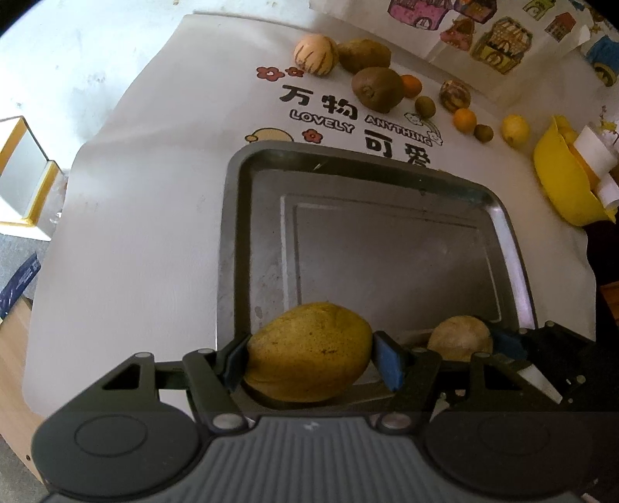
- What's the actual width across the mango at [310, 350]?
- 5.9 cm
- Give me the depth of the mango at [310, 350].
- 12.2 cm
